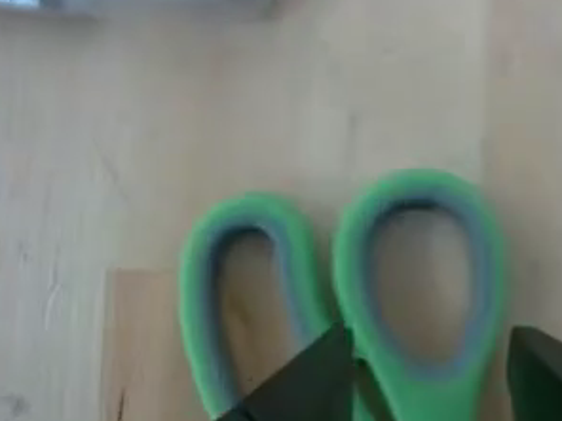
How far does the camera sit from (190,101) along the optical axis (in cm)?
15.6

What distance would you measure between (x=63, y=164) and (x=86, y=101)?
0.053 ft

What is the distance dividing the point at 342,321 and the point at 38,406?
76 millimetres

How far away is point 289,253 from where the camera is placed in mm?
140

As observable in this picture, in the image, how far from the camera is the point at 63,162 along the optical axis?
0.523 ft

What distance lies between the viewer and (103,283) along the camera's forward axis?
0.155 metres

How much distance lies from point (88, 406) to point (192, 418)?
25 millimetres

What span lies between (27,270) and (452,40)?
117 millimetres

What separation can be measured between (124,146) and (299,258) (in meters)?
0.052

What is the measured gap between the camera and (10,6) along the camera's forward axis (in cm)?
16.5

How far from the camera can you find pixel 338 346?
0.096m

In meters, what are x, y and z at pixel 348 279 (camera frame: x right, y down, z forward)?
(0.015, 0.016, 0.137)

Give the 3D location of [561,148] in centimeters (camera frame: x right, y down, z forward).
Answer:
(6.8, -1.5, 14.1)

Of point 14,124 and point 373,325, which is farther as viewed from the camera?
point 14,124

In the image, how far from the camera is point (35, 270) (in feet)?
0.518

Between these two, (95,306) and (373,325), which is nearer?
(373,325)

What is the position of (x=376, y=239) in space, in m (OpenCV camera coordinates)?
(0.022, 0.007, 0.141)

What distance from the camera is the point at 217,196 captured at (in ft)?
0.501

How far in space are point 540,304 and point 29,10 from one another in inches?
5.64

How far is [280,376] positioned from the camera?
84 millimetres
